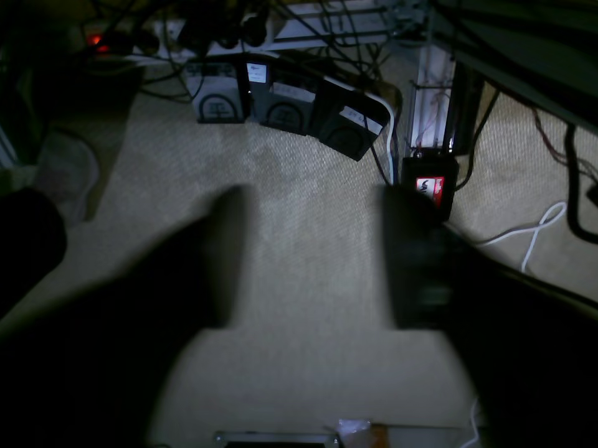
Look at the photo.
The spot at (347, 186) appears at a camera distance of 71.0 cm.
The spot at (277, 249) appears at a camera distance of 80.9 cm.
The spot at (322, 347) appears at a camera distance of 98.2 cm.
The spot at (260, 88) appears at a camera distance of 58.1 cm.
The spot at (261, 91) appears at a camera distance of 58.5 cm.
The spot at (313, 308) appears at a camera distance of 90.1 cm.
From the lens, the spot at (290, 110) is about 59.7 cm away.
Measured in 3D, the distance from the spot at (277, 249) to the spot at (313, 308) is 20.9 cm.
